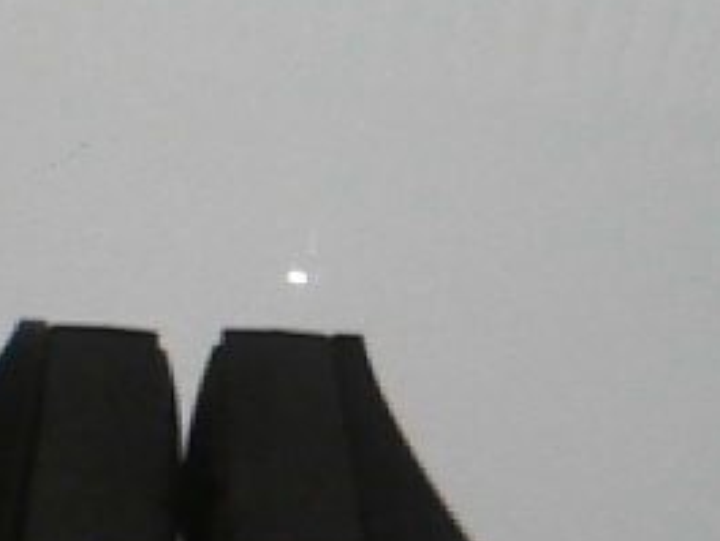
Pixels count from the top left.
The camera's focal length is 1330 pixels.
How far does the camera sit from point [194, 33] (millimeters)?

559 mm

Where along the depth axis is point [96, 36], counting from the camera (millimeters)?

545 mm

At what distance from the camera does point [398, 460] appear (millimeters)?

98 mm

